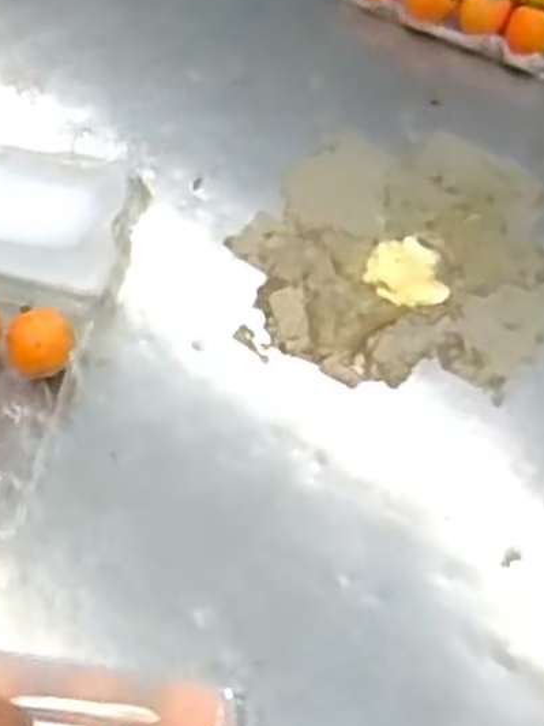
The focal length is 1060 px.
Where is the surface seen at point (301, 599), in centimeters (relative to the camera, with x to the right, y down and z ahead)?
(1.5, 12.6, 58.4)

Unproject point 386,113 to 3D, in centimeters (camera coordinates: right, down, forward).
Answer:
(8.5, -18.5, 77.9)

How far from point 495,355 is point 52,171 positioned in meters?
0.318

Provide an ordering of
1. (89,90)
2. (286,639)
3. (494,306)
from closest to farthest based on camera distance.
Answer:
1. (286,639)
2. (494,306)
3. (89,90)

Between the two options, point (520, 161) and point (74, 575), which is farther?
point (520, 161)

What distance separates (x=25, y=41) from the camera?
2.559ft

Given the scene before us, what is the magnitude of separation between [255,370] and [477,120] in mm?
272

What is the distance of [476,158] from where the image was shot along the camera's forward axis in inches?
29.87

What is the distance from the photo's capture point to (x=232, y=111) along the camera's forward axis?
763 mm

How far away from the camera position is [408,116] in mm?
779

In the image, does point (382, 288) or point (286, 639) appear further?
point (382, 288)

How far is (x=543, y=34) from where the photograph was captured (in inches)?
31.08

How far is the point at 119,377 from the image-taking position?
0.661 m

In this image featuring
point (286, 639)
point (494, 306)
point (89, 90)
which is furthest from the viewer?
point (89, 90)

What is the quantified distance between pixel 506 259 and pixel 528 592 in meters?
0.224

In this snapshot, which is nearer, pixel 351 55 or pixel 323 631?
pixel 323 631

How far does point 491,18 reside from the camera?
0.793 meters

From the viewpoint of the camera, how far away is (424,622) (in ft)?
1.907

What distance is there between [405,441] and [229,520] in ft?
0.376

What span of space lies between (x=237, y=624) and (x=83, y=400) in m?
0.163

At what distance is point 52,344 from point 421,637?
0.259 m

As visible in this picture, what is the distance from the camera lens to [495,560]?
606 mm

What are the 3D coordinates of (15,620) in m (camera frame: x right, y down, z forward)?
(-0.138, 0.137, 0.574)
